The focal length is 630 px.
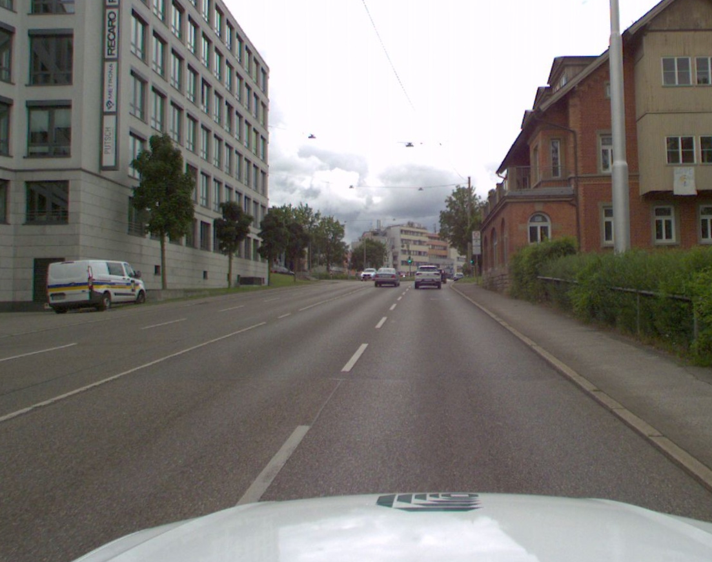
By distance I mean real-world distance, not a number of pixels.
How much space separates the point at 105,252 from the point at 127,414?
1096 inches

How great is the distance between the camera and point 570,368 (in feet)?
27.8

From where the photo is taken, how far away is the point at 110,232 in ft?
108

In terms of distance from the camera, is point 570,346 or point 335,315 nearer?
point 570,346

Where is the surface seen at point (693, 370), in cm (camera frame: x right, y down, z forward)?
(447, 116, 790)

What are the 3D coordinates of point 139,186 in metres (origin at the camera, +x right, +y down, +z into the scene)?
(-11.07, -4.88, 33.71)

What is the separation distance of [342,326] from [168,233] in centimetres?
2142

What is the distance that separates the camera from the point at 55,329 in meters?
18.2

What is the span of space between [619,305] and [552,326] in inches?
93.6

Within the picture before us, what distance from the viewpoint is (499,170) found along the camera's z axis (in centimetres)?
4057

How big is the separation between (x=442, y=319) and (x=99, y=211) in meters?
21.4

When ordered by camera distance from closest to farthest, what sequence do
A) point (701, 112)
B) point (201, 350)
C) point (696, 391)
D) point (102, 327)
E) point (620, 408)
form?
point (620, 408)
point (696, 391)
point (201, 350)
point (102, 327)
point (701, 112)

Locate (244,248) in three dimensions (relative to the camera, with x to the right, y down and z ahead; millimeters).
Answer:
(-9481, -2936, 56172)

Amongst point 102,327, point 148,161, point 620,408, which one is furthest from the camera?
point 148,161

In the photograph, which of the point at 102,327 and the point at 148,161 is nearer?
the point at 102,327

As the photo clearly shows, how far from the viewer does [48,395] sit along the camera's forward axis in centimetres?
789

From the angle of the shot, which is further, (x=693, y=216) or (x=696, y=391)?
(x=693, y=216)

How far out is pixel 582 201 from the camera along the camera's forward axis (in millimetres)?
27637

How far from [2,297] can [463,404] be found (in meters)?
28.9

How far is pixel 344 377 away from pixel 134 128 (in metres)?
31.1

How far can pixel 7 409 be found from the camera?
7059 millimetres

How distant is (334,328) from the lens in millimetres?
14973

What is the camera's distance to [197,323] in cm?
1775
